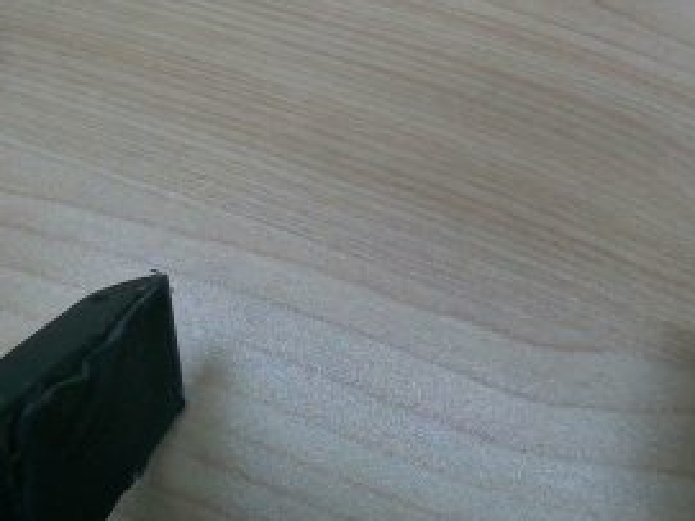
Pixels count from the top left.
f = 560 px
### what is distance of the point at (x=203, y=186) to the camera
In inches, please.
It's 4.7 inches away.

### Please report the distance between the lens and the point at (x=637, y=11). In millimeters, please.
Close to 134 millimeters.

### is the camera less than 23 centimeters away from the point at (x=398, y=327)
yes

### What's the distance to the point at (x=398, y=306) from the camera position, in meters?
Somewhere near 0.104 meters.

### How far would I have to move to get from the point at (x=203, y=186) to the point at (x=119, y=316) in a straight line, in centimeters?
About 5.0 centimeters apart.

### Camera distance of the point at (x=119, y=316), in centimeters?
That's 7.5 centimeters.

